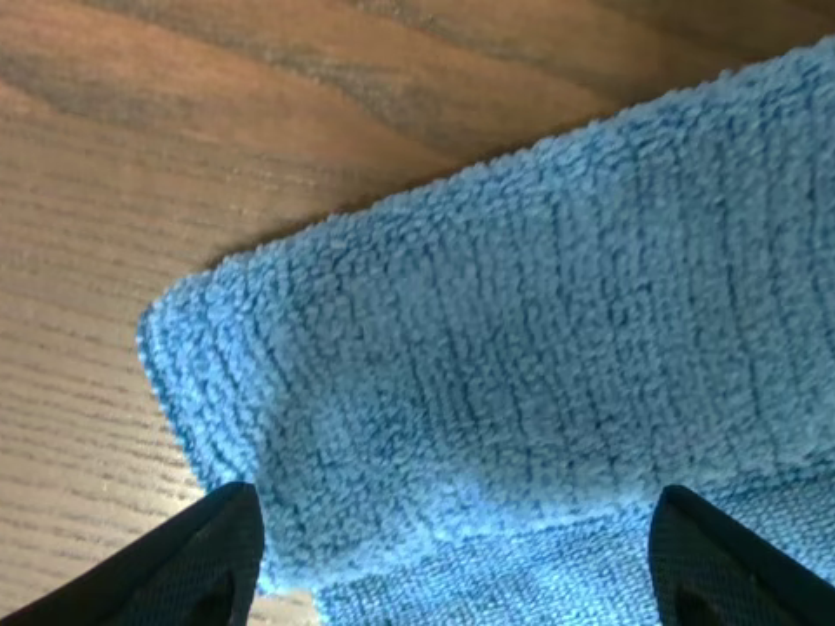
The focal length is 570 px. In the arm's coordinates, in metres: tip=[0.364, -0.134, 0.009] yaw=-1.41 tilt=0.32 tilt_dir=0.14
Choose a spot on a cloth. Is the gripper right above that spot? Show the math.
Cloth: pixel (681, 301)
Going straight down, the gripper lands at: (446, 486)
Offset right in the picture ≈ 0.041 m
Offset up in the picture ≈ 0.036 m
Picture right, in the arm's axes = (cos(yaw), sin(yaw)) = (cos(-1.41), sin(-1.41)) = (0.160, -0.987)
Picture up, in the arm's axes = (-sin(yaw), cos(yaw)) = (0.987, 0.160)
Move = offset right · picture right + offset up · picture up = 0.041 · (0.160, -0.987) + 0.036 · (0.987, 0.160) = (0.042, -0.035) m
New position = tip + move = (0.364, -0.134) + (0.042, -0.035) = (0.406, -0.169) m
Distance to move = √(0.042² + (-0.035)²) = 0.055 m
Lined up (within 0.02 m)? 0.055 ≥ 0.02, so no
